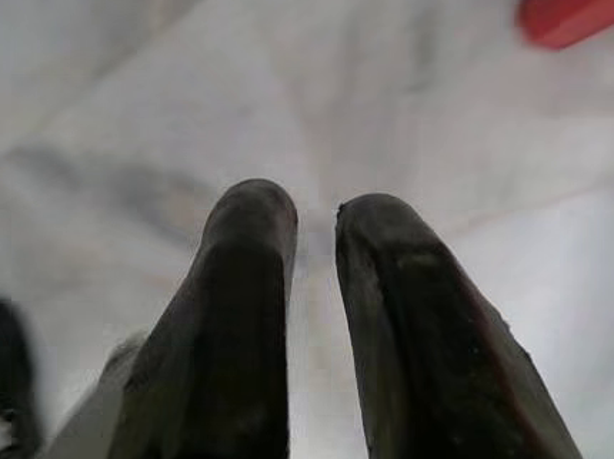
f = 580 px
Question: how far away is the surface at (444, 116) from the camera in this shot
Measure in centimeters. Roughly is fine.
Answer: The camera is 65 cm from the surface at (444, 116).

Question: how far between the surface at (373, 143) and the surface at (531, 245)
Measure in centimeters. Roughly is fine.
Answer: Around 21 cm.

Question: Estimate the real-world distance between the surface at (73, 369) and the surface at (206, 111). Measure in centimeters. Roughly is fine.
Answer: Approximately 33 cm.

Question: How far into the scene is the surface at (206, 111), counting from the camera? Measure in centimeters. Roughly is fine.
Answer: Close to 64 cm.

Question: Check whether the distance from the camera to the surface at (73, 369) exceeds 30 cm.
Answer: yep

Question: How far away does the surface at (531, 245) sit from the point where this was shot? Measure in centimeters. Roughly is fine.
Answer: I'd estimate 66 cm.

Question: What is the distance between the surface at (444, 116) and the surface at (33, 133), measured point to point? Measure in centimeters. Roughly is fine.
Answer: Estimated: 47 cm.

